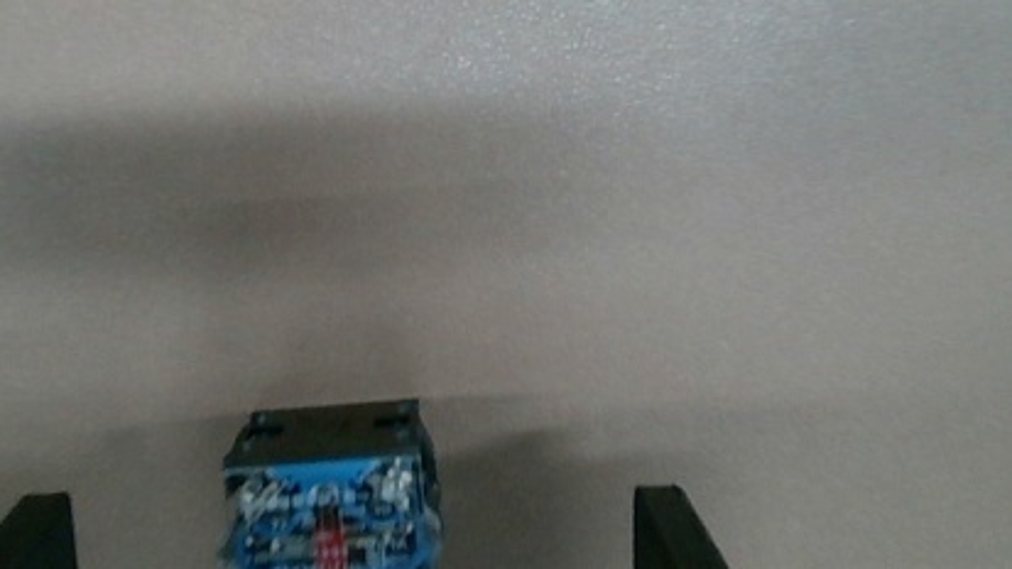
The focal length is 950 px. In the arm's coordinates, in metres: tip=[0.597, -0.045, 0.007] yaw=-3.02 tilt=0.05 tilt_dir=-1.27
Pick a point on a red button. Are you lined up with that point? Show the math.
Red button: at (332, 535)
Where the gripper would land: (355, 506)
Gap right in the picture ≈ -0.003 m
Gap up in the picture ≈ 0.002 m
Picture right, in the arm's axes = (cos(yaw), sin(yaw)) = (cos(-3.02), sin(-3.02)) = (-0.993, -0.121)
Picture up, in the arm's axes = (-sin(yaw), cos(yaw)) = (0.121, -0.993)
Move = gap right × picture right + gap up × picture up = -0.003 × (-0.993, -0.121) + 0.002 × (0.121, -0.993) = (0.003, -0.002) m
Goal = tip + move = (0.597, -0.045) + (0.003, -0.002) = (0.600, -0.047) m
Length of the move = √(0.003² + (-0.002)²) = 0.004 m
Lined up (within 0.02 m)? 0.004 < 0.02, so yes
